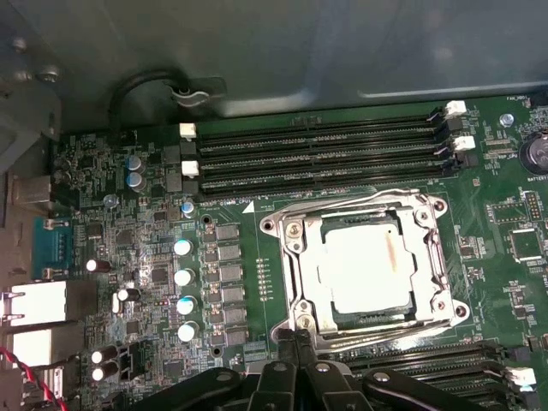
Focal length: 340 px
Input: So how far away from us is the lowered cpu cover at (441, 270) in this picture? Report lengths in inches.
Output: 6.8 in
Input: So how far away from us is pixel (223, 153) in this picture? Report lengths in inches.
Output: 7.1 in
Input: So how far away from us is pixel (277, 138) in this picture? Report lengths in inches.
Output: 7.3 in
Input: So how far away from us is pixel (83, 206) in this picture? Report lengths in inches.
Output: 7.0 in
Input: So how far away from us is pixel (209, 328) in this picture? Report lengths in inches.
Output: 6.6 in
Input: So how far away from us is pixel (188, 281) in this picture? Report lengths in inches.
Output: 6.5 in
